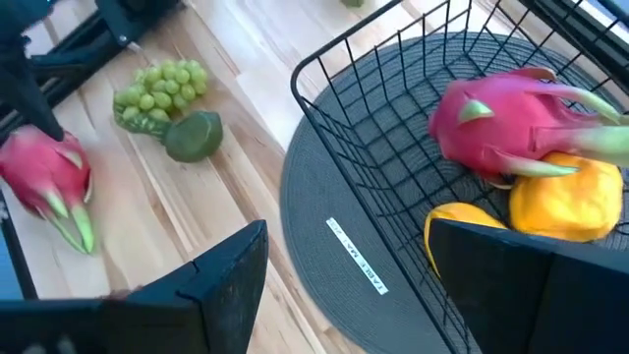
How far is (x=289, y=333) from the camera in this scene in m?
0.354

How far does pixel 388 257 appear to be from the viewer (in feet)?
1.131

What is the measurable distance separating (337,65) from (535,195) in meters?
0.259

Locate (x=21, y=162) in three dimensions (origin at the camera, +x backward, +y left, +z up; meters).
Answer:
(-0.388, 0.368, 0.018)

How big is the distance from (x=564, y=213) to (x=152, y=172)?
18.29 inches

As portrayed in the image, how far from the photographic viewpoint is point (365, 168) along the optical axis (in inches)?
14.48

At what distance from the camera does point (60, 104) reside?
49.9 centimetres

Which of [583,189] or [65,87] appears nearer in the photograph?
[583,189]

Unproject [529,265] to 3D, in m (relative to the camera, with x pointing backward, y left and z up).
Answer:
(-0.064, -0.042, -0.018)

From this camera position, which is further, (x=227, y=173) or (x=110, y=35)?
(x=110, y=35)

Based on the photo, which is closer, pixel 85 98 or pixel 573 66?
pixel 573 66

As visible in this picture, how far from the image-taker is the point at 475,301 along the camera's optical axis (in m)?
0.081

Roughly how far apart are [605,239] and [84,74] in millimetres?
698

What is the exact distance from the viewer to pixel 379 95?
1.241 feet

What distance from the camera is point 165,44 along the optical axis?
47.2cm

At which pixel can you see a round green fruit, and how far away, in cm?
(193, 137), 38.3 cm

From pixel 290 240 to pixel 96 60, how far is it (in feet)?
1.344

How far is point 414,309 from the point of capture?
12.98 inches
